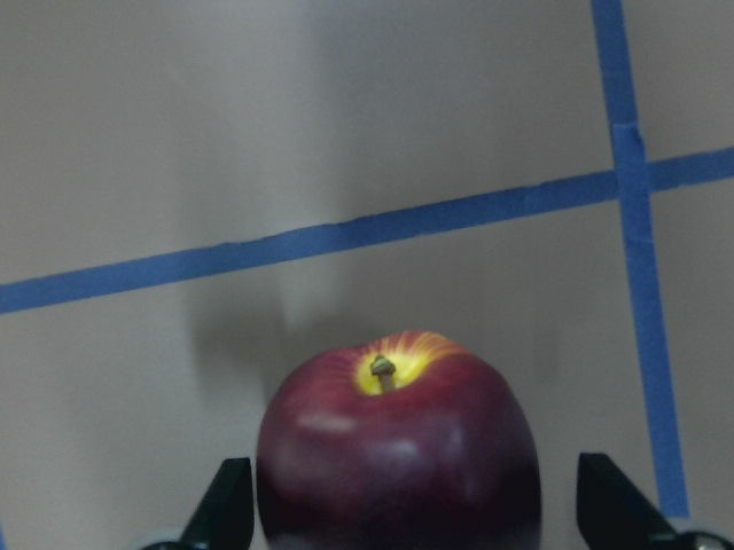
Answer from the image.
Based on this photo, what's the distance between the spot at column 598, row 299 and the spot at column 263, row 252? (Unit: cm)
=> 11.0
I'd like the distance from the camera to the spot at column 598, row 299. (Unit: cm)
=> 17.4
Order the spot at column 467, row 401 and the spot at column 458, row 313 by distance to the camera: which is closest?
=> spot at column 467, row 401
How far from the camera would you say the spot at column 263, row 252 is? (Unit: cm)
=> 17.2
